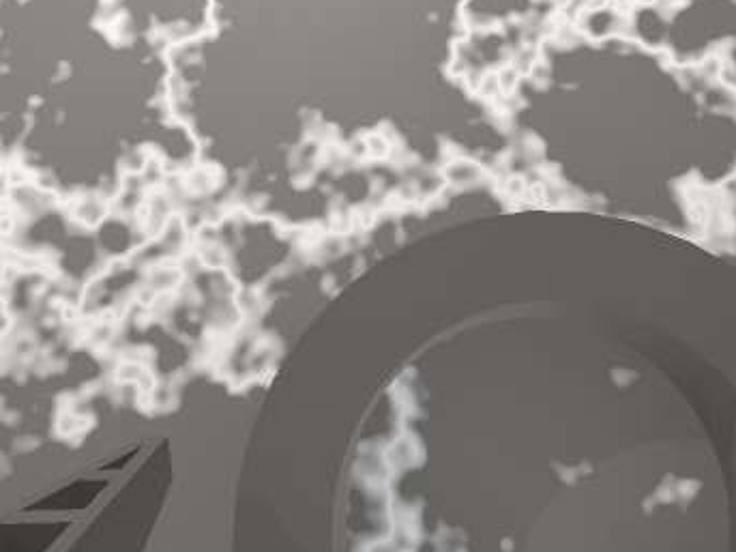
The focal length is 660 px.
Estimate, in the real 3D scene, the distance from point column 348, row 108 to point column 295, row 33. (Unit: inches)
0.9 inches.

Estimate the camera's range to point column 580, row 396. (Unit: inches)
5.3 inches.

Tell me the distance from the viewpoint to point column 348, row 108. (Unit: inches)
5.9 inches.

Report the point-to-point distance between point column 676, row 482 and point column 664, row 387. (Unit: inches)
0.7 inches.

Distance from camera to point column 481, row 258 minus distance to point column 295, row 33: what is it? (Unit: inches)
-1.5 inches.

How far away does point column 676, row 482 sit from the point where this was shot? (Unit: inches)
5.1 inches.

